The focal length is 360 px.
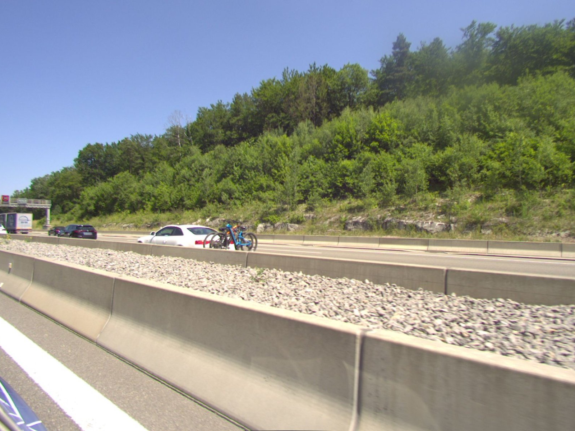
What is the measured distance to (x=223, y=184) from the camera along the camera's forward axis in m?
54.1

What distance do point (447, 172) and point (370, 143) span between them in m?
14.1

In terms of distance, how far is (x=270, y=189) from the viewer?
4784cm

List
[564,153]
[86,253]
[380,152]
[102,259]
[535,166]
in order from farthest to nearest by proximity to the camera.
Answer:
[380,152] > [564,153] > [535,166] > [86,253] > [102,259]

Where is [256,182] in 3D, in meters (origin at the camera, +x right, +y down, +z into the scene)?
(-4.30, -4.47, 49.70)

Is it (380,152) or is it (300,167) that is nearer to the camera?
(380,152)

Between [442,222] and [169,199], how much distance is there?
47287 millimetres

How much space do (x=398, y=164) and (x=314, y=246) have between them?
89.5 feet

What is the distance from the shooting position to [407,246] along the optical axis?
80.2 feet

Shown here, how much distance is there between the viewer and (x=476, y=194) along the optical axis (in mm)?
30716

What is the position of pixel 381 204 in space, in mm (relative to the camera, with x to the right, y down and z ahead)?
(9255, -1025, 35137)

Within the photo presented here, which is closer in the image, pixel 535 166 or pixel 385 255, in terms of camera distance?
pixel 385 255

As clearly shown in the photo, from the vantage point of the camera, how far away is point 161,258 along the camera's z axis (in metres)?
8.27

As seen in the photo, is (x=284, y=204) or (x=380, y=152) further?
(x=284, y=204)

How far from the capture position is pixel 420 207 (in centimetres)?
3133

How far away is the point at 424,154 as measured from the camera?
36.0 meters

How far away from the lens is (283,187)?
155ft

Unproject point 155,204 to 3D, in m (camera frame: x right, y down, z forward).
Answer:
(-23.41, -1.98, 63.64)

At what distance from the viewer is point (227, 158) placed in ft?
179

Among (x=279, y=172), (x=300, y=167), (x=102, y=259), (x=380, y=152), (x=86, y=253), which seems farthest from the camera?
(x=279, y=172)

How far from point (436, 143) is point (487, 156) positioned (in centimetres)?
620

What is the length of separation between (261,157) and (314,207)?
16290mm

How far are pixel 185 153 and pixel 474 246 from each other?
6903cm
